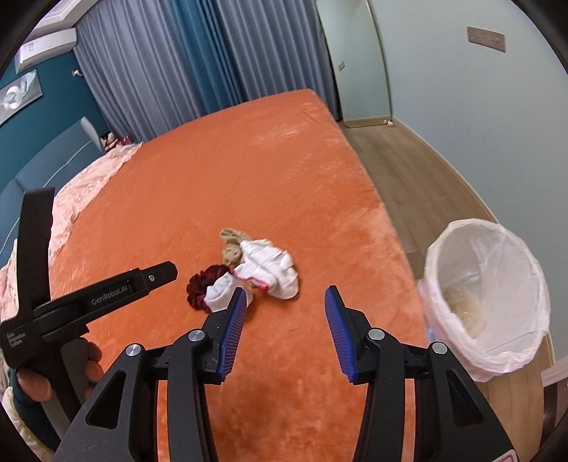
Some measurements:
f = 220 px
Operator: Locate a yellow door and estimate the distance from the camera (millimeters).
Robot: Not in this picture.
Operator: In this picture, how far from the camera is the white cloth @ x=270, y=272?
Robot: 294 millimetres.
